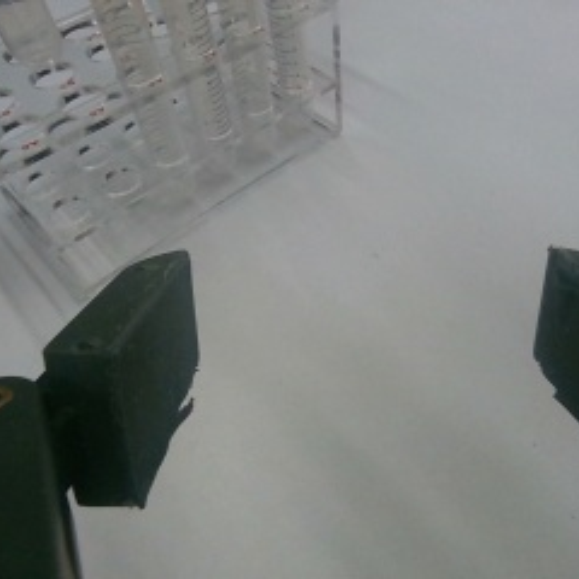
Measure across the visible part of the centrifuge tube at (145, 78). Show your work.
True size ≈ 1.5 cm
Edges: (123, 87), (161, 72)
Apparent size = sqrt((161 - 123)^2 + (87 - 72)^2) = 41 px
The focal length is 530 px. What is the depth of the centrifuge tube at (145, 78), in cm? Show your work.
Depth = focal length * true size / apparent size = 530 * 1.5 / 41 = 19.4 cm
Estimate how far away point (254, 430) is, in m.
0.18
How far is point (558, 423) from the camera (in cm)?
17.8
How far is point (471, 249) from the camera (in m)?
0.23
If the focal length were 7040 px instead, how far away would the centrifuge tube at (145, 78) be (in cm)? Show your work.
Depth = focal length * true size / apparent size = 7040 * 1.5 / 41 = 257.6 cm
